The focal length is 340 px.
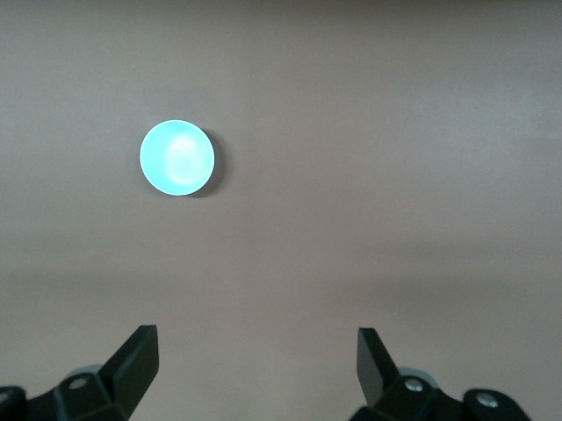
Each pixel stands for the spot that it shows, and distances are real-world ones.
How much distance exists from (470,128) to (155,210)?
561 mm

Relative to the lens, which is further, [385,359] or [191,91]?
[191,91]

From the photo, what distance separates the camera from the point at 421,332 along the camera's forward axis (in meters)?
0.618

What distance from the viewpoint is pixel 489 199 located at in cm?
58.8

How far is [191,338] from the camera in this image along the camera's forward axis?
2.055ft

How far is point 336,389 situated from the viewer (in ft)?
2.082

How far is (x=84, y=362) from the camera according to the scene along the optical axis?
0.635 metres

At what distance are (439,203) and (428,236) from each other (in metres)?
0.060

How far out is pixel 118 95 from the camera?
57.4 cm

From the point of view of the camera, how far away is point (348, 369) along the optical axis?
0.629 m

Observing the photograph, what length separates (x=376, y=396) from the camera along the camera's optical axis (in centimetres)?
11.9

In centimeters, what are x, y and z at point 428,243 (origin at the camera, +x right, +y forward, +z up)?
(25.6, 59.9, -5.6)

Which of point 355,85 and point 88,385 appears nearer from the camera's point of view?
point 88,385

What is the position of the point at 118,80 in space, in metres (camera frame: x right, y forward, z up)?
(-0.278, 0.571, 0.223)

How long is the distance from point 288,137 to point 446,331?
1.485 ft

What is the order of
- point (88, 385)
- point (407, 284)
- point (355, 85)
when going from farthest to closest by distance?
point (407, 284), point (355, 85), point (88, 385)

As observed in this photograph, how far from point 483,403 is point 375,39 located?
1.913 feet

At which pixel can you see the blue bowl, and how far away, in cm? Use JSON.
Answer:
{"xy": [176, 158], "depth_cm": 58.0}
